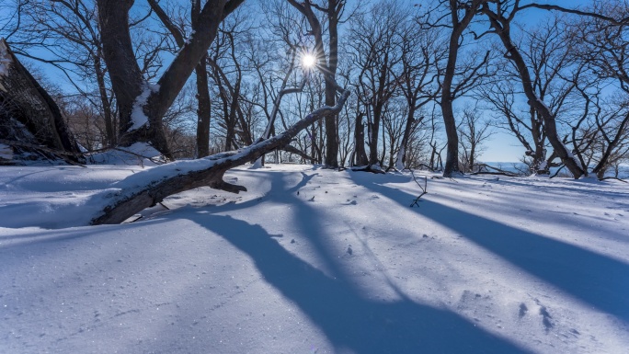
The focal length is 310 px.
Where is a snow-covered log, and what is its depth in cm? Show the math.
Position in the image: (192, 173)
Opposite edges: (91, 221), (348, 96)
Size in pixels = sqrt((348 - 91)^2 + (221 - 96)^2) = 286 px
True size ≈ 320.0 cm
Distance from the camera = focal length * true size / size in pixels = 310 * 320.0 / 286 = 346.9 cm
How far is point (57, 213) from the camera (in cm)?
273.1
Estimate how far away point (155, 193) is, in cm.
336.3
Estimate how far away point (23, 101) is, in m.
4.801
